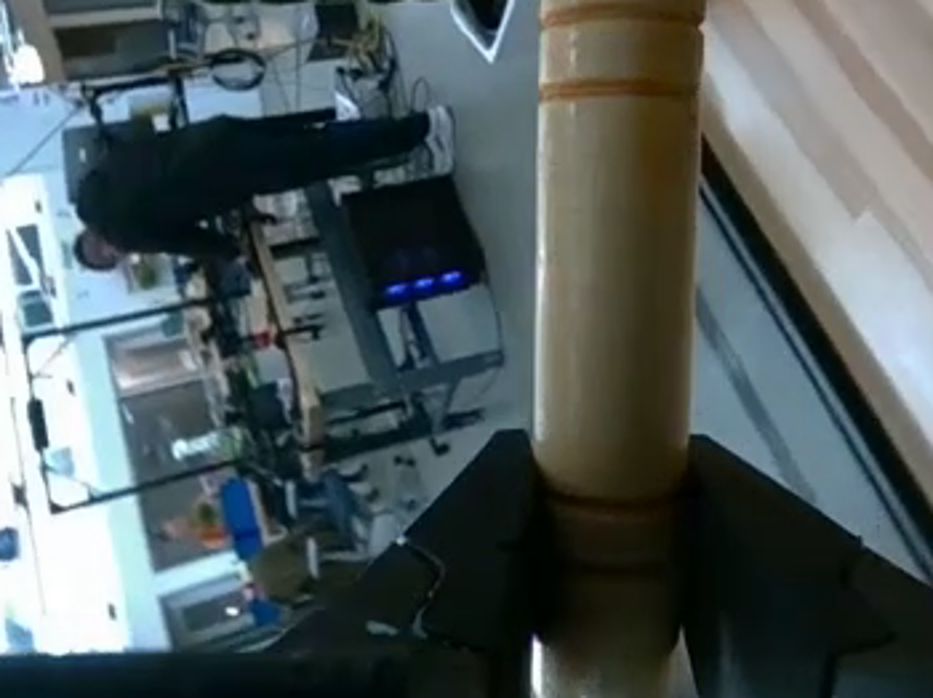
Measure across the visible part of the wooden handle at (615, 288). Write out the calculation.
Real size ≈ 1.6 cm
Edges: (538, 287), (695, 291)
Size in pixels = √((695 - 538)² + (291 - 287)²) = 157 px
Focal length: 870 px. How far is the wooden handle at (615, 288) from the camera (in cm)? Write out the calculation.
Depth = focal length × real size / size in pixels = 870 × 1.6 / 157 = 8.9 cm
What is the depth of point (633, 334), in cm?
8.3
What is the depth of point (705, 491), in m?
0.09
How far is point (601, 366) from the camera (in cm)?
8.3
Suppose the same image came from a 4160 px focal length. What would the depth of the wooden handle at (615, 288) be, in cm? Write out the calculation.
Depth = focal length × real size / size in pixels = 4160 × 1.6 / 157 = 42.4 cm
